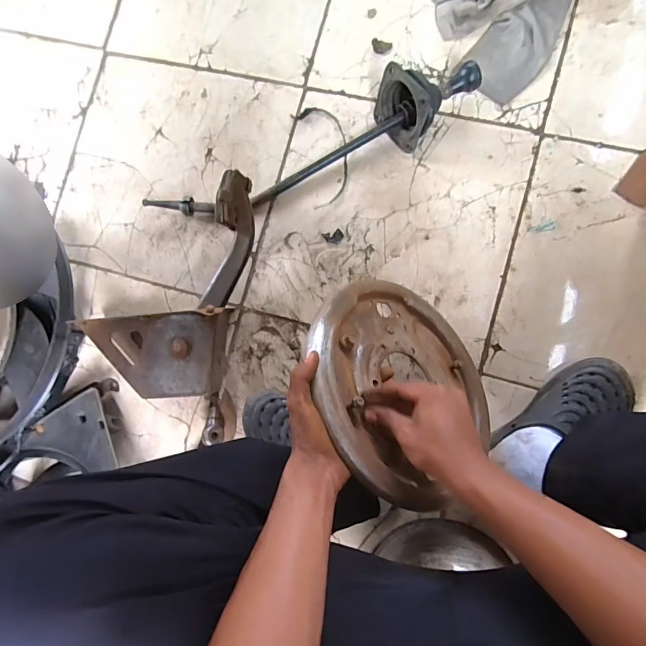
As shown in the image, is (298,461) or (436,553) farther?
(436,553)

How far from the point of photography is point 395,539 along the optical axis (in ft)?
1.976

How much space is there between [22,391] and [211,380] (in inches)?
10.89

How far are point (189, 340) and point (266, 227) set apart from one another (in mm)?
229

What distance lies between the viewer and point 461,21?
2.161 feet

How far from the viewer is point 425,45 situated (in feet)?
2.257

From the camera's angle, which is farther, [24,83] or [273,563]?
[24,83]

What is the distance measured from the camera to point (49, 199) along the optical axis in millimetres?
751

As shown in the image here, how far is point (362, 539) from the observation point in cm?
62.6

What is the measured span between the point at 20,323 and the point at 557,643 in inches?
30.41

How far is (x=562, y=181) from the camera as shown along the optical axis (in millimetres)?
648

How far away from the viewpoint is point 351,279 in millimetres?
682

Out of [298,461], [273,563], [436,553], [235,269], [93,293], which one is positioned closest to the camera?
[273,563]

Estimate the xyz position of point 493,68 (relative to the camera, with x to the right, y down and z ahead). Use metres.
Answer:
(0.270, -0.404, 0.670)

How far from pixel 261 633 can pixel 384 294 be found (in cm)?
41.1

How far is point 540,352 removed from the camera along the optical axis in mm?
637

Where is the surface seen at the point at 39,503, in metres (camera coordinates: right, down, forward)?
(-0.224, 0.143, 0.321)

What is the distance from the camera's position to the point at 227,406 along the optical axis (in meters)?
0.683

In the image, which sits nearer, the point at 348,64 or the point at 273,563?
the point at 273,563

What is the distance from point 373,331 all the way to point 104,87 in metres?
0.657

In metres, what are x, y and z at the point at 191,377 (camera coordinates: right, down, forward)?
(-0.204, 0.085, 0.639)

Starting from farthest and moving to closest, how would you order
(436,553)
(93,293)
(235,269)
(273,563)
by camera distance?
1. (93,293)
2. (235,269)
3. (436,553)
4. (273,563)

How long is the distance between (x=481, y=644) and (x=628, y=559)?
0.135 meters
